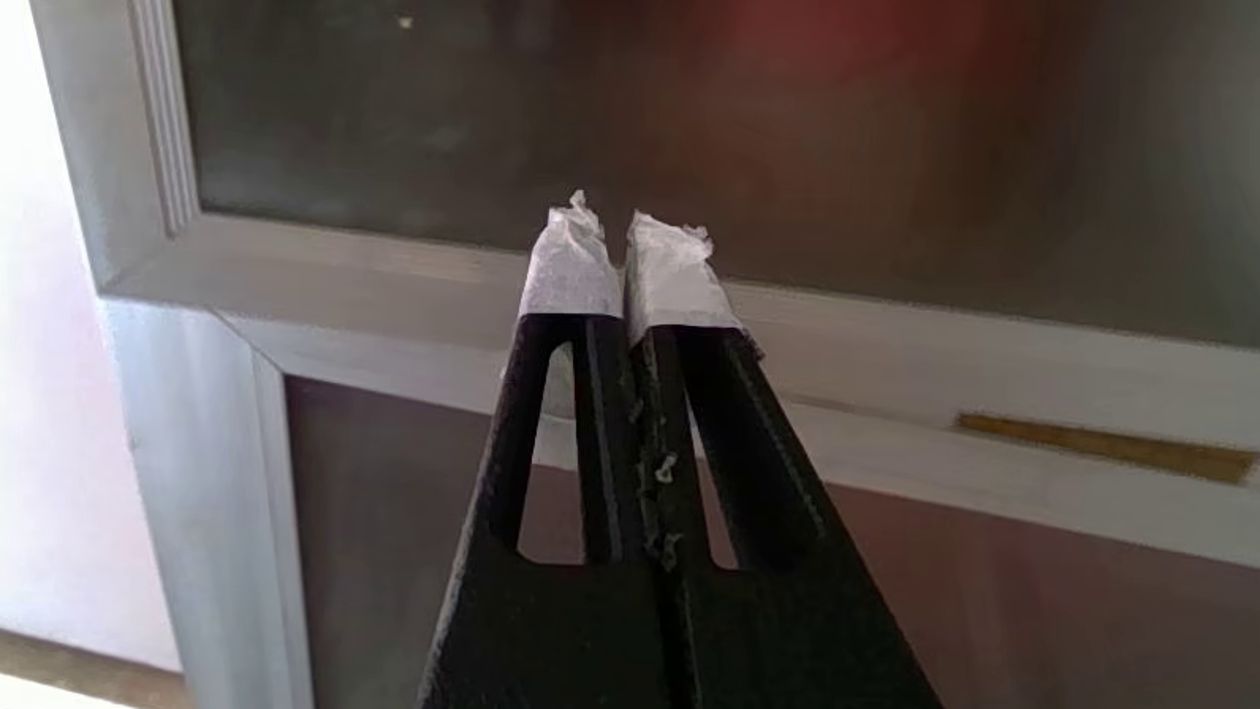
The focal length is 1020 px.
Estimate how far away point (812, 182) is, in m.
0.304
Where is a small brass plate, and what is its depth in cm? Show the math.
Position in the image: (1104, 447)
Edge pixels: (954, 422), (1254, 469)
Size in pixels = √((1254 − 954)² + (469 − 422)²) = 304 px
Real size ≈ 8.9 cm
Distance = focal length × real size / size in pixels = 1020 × 8.9 / 304 = 29.9 cm
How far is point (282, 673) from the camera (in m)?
0.496
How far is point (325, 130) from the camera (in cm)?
32.4
